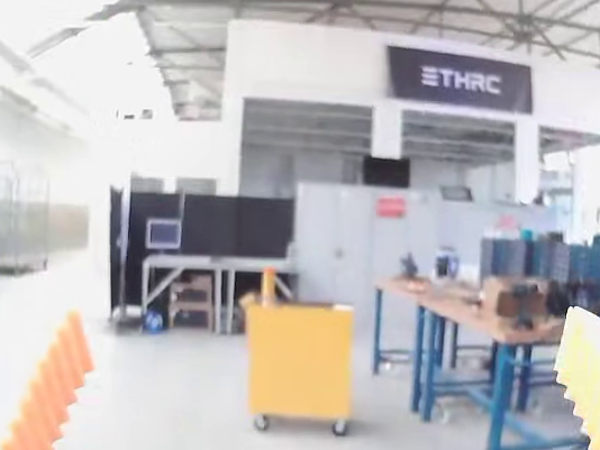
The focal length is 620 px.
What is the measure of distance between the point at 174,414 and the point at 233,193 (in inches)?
134.53

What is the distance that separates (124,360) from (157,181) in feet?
10.01

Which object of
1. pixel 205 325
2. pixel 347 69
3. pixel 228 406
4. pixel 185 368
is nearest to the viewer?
pixel 228 406

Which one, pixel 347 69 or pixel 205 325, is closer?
pixel 347 69

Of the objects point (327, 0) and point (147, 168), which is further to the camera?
point (147, 168)

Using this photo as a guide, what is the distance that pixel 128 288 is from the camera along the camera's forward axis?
22.768 feet

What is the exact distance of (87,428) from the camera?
3.44m

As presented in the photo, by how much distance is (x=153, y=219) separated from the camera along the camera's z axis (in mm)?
6911

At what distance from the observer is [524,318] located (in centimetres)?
325.5

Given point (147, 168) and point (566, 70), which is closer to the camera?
point (566, 70)

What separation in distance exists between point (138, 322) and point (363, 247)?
2.73 meters

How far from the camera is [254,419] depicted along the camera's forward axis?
397.6cm

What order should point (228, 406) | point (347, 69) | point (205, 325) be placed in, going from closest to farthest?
point (228, 406) < point (347, 69) < point (205, 325)

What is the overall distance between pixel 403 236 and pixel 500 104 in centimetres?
181.4

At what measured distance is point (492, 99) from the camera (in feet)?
19.80

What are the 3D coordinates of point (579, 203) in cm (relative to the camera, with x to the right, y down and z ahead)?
(302.6, -22.9, 616.2)

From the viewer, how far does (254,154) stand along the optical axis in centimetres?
708.4

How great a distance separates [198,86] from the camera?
7806mm

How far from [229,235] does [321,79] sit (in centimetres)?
203.8

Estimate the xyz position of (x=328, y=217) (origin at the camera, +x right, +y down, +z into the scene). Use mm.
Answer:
(313, -86, 6820)

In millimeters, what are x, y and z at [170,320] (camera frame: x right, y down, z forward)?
(-1485, 1086, 6868)

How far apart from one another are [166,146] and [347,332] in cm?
451.4

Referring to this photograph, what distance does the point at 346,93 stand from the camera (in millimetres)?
6024
